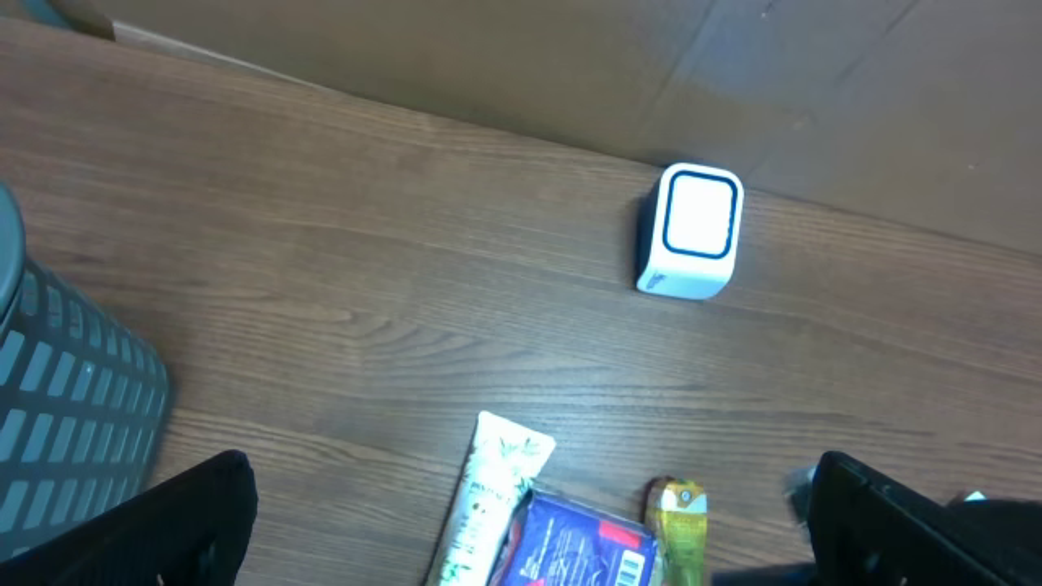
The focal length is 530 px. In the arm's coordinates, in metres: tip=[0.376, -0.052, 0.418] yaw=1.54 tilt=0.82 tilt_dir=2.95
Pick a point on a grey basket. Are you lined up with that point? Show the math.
Grey basket: at (85, 384)
Going straight down, the gripper lands at: (443, 482)
Gap right in the picture ≈ -0.235 m
Gap up in the picture ≈ 0.056 m
Picture right, in the arm's axes = (cos(yaw), sin(yaw)) = (cos(1.54), sin(1.54)) = (0.031, 1.000)
Picture up, in the arm's axes = (-sin(yaw), cos(yaw)) = (-1.000, 0.031)
Move = gap right × picture right + gap up × picture up = -0.235 × (0.031, 1.000) + 0.056 × (-1.000, 0.031) = (-0.063, -0.233) m
Goal = tip + move = (0.376, -0.052) + (-0.063, -0.233) = (0.313, -0.285) m
Distance to move = √((-0.063)² + (-0.233)²) = 0.241 m
Lined up (within 0.02 m)? 0.241 ≥ 0.02, so no
